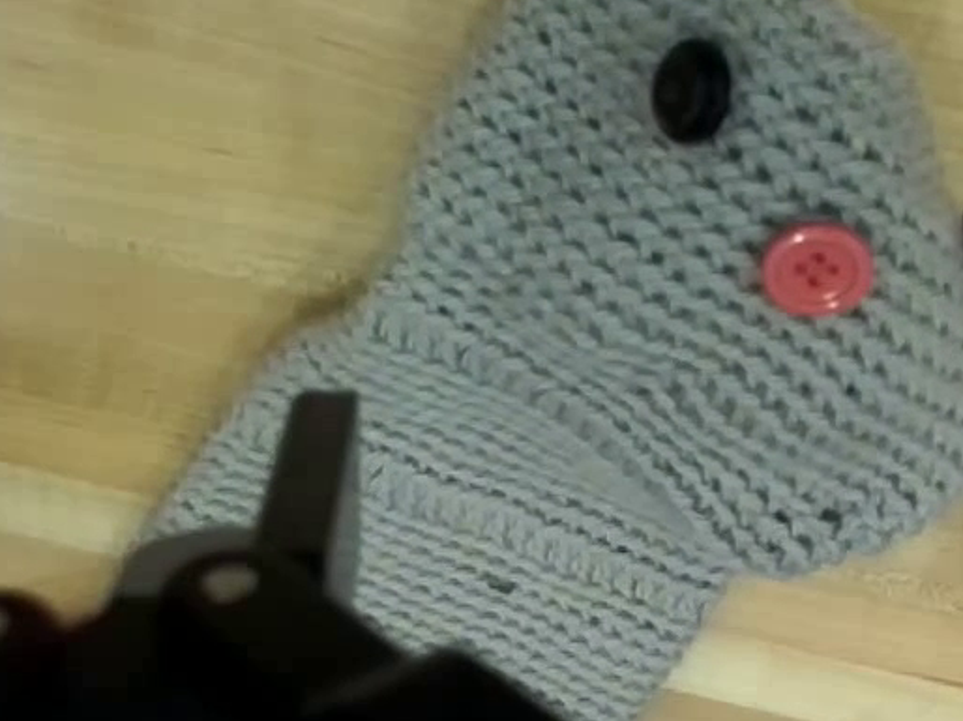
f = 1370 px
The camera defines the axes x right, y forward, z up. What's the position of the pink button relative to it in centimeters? (5.7, 24.0, 0.6)
